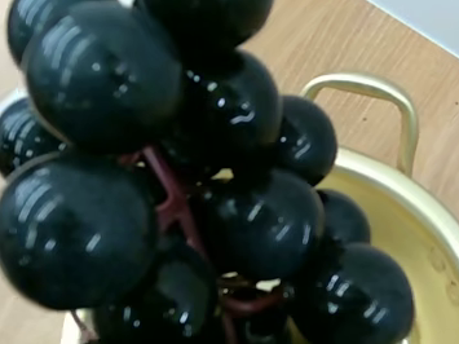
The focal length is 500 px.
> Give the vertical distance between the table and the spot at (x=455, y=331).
Approximately 6.9 centimeters
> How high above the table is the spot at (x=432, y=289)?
Approximately 6.5 centimeters
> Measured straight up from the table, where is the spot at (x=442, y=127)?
Approximately 0.0 centimeters
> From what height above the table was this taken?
Approximately 26.3 centimeters
